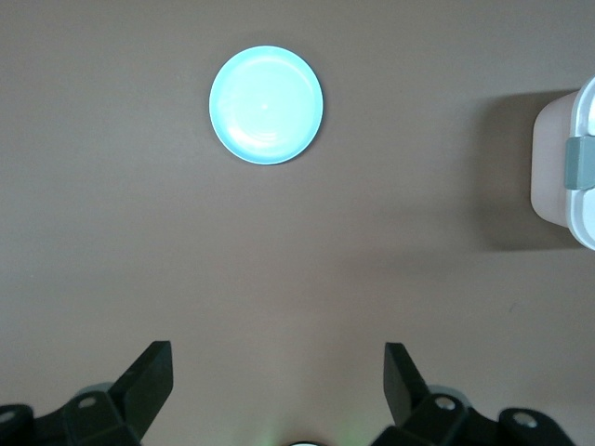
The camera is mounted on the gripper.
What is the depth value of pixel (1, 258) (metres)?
Close to 0.666 metres.

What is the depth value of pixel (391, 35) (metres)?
Close to 0.570 metres.

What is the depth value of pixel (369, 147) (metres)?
Close to 0.600 metres.

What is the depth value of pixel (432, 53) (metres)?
Close to 0.571 metres.

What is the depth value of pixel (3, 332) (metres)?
Close to 0.691 metres.

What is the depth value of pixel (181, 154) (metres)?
Close to 0.618 metres.

